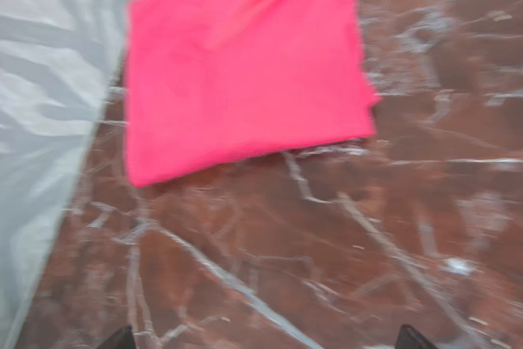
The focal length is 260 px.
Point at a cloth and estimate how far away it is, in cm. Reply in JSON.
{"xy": [246, 81], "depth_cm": 24.6}
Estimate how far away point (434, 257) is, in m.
0.19
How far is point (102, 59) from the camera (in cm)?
38.9
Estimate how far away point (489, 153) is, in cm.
19.6
